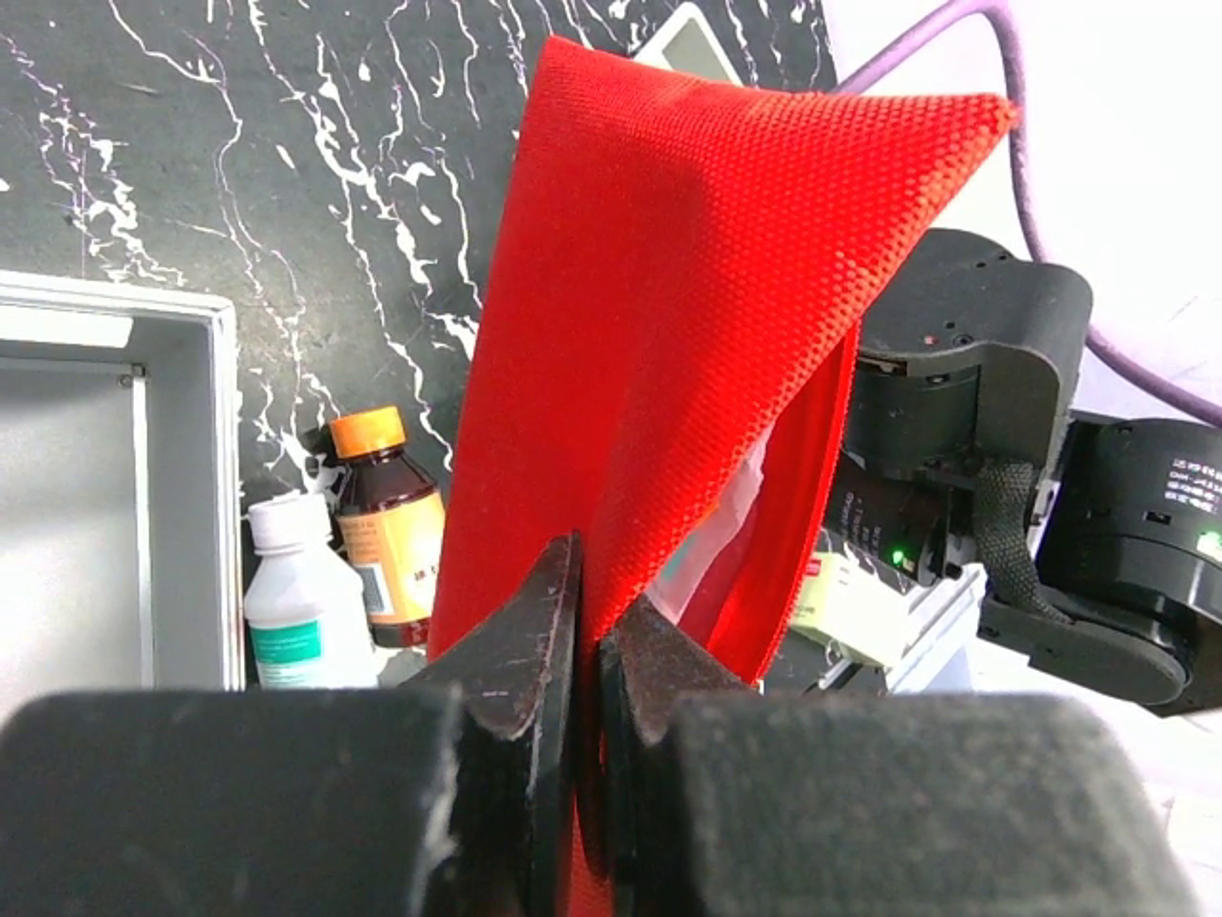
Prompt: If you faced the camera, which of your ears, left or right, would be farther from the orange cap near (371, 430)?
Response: left

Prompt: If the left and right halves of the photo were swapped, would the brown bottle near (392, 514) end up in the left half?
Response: no

